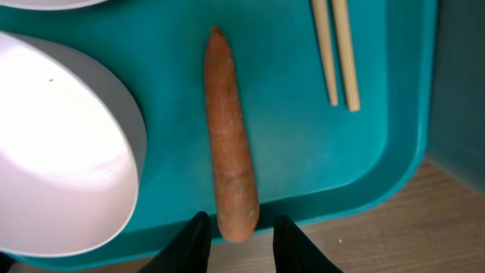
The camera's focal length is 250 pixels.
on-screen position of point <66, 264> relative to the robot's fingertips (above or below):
below
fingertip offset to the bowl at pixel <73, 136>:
10.6 centimetres left, 0.5 centimetres up, 6.7 centimetres forward
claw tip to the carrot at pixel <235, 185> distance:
4.6 centimetres
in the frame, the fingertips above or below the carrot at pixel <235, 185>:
below
